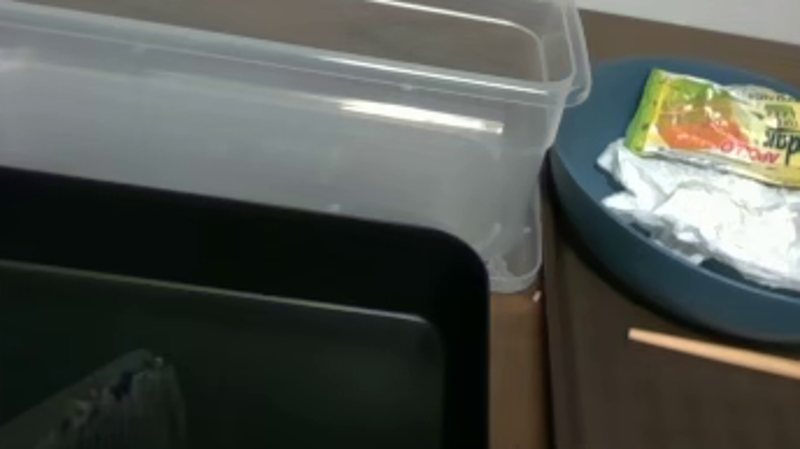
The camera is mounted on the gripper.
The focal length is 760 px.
- Report the distance the white tissue at (789, 233) lies ahead of the fingertips along the gripper's heading. Report lengths in millimeters. No need to be exact. Leave out the unit.
= 240
- would 200 mm of forward travel leave the gripper short of the yellow snack wrapper at (743, 129)
Return a boolean.
= True
- Robot, is the large dark-blue round plate at (752, 312) under 120 mm from your finger tips? Return a boolean.
= False
